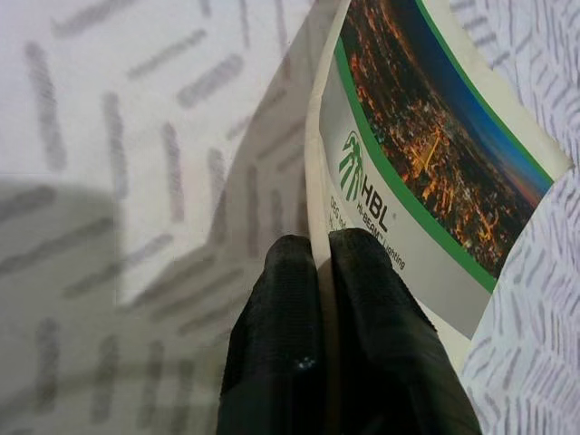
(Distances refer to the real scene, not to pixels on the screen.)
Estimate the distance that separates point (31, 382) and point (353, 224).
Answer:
~10.0 centimeters
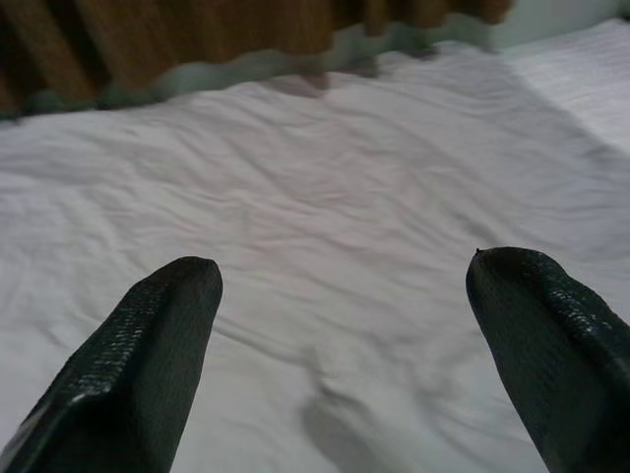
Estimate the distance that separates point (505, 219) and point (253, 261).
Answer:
~33.1 centimeters
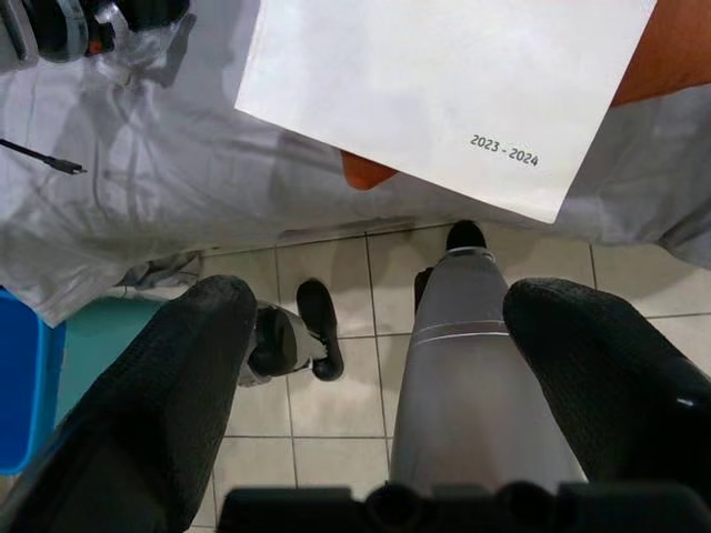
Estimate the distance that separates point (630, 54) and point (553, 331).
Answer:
~19.4 centimeters
